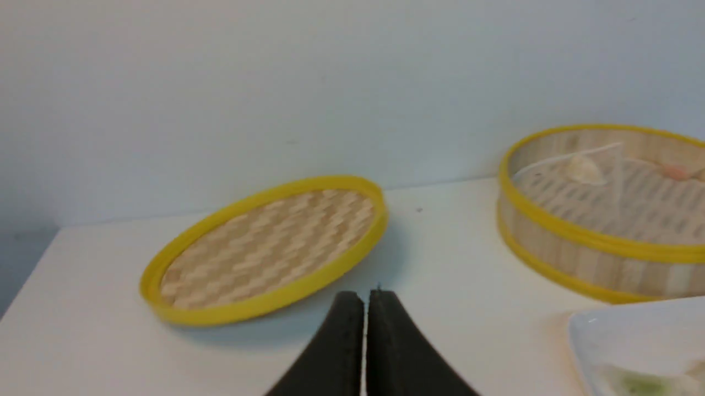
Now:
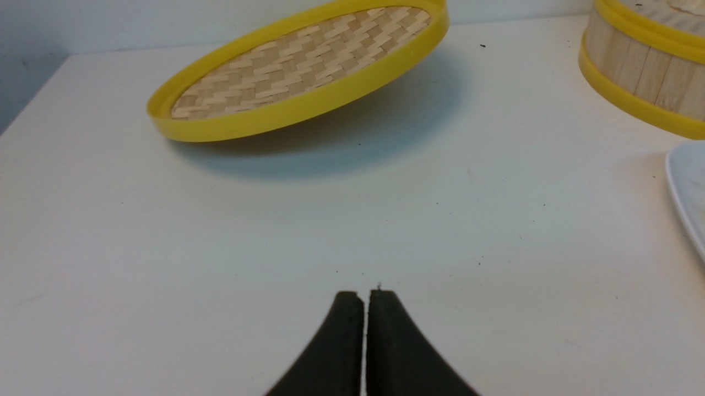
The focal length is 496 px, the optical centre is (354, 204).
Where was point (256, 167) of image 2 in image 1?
[236, 341]
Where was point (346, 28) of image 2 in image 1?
[306, 205]
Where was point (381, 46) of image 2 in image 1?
[336, 227]
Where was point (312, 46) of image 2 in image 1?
[279, 218]
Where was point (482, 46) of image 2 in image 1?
[419, 210]
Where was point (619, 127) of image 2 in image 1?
[531, 289]
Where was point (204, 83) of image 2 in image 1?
[186, 257]
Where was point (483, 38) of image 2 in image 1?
[419, 202]
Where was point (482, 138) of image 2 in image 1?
[424, 303]
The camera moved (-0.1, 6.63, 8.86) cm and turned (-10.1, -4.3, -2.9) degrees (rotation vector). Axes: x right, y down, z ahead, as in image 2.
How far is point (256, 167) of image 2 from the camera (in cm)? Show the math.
Match in image 1: (236, 341)
Lens distortion: small
With the camera's turn undone = (236, 341) rotated by (10.1, 4.3, 2.9) degrees = (273, 244)
Parallax in y = 244 - 167 = 77 px
Pixels from centre = 244 - 204 = 40 px
Depth = (focal length × move down - pixels from centre × move ahead) / parallax = (496 × 6.63 - 40 × 8.86) / 77 = (3288.48 - 354.4) / 77 = 2934.08 / 77 = 38.1 cm
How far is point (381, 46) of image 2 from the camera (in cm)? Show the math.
Match in image 1: (336, 227)
Lens distortion: small
With the camera's turn undone = (336, 227) rotated by (10.1, 4.3, 2.9) degrees = (374, 139)
Parallax in y = 139 - 46 = 93 px
Pixels from centre = 139 - 204 = -65 px
Depth = (focal length × move down - pixels from centre × move ahead) / parallax = (496 × 6.63 - (-65) × 8.86) / 93 = (3288.48 - (-575.9)) / 93 = 3864.38 / 93 = 41.6 cm
